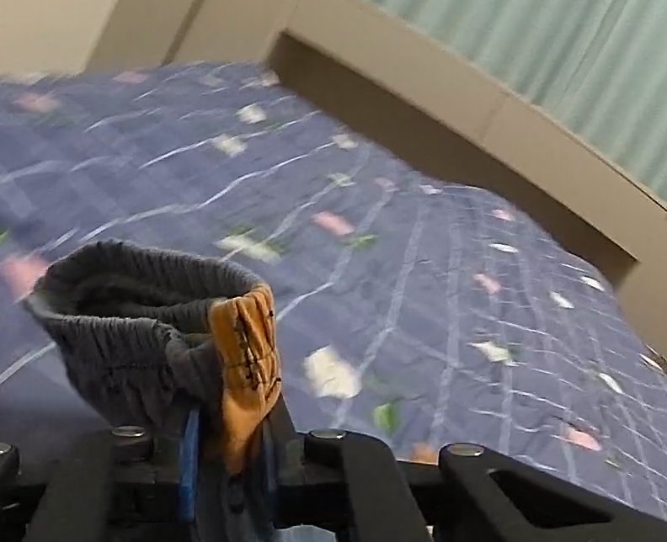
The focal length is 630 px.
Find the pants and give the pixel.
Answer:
(171, 338)

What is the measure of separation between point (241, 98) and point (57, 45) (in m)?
1.039

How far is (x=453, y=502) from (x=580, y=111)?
241.4cm

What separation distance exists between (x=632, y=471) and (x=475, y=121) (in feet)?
4.810

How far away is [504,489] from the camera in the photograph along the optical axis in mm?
92

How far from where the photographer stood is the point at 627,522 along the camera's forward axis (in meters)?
0.073

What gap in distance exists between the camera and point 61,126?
19.60 inches

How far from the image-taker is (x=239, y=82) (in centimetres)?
121.3

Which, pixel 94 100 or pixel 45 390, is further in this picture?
pixel 94 100

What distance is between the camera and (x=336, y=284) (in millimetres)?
554

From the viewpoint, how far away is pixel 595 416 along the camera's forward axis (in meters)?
0.620

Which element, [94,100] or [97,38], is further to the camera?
[97,38]

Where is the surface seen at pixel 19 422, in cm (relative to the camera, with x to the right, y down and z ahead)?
(-12.1, 6.1, 22.0)

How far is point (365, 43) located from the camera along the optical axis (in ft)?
6.051

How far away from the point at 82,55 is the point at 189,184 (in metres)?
1.635

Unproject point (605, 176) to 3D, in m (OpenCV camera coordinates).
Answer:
(0.868, -0.288, 1.849)

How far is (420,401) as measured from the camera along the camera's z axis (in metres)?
0.449

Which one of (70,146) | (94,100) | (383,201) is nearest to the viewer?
(70,146)
